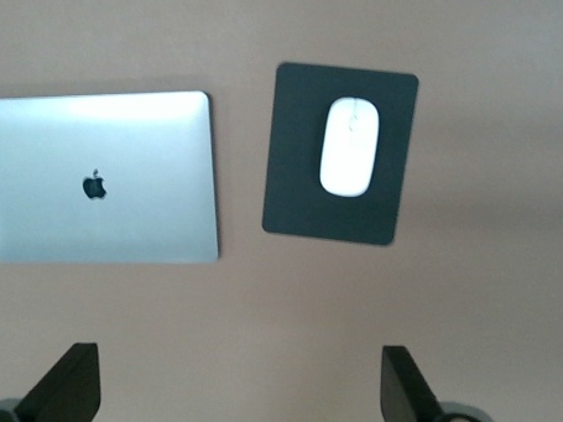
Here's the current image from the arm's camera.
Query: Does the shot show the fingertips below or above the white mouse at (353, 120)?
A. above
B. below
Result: B. below
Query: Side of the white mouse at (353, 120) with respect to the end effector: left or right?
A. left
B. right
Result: B. right
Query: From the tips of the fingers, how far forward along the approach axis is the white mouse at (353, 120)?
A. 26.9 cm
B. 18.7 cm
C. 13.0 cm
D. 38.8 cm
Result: D. 38.8 cm
